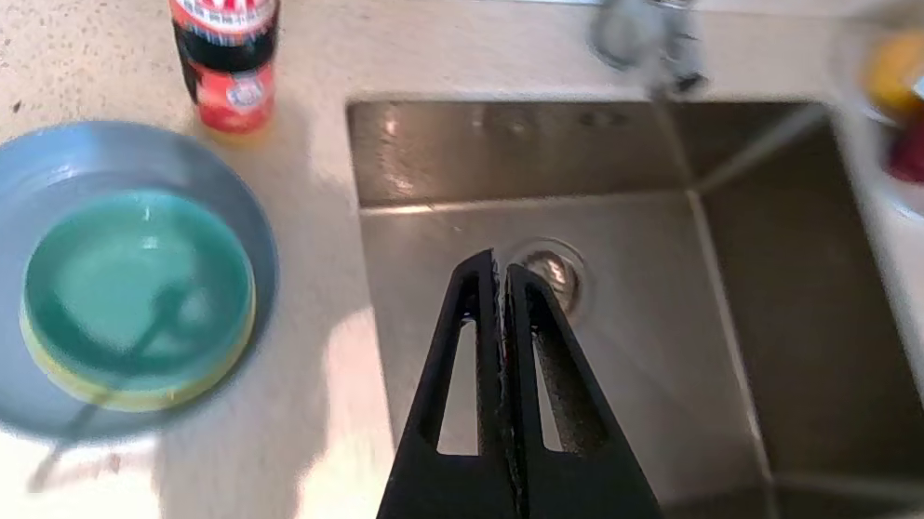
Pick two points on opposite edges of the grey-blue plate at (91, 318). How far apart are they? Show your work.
Real size: about 19.8 cm
Edges: (91, 122), (91, 440)
Apparent size = 440 - 122 = 318 px
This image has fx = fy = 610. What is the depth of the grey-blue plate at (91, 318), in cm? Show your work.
Distance from the camera = focal length * real size / apparent size = 610 * 19.8 / 318 = 38.0 cm
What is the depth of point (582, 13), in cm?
57.0
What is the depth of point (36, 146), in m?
0.373
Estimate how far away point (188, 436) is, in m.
0.376
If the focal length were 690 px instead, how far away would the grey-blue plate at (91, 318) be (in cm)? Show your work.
Distance from the camera = focal length * real size / apparent size = 690 * 19.8 / 318 = 43.0 cm
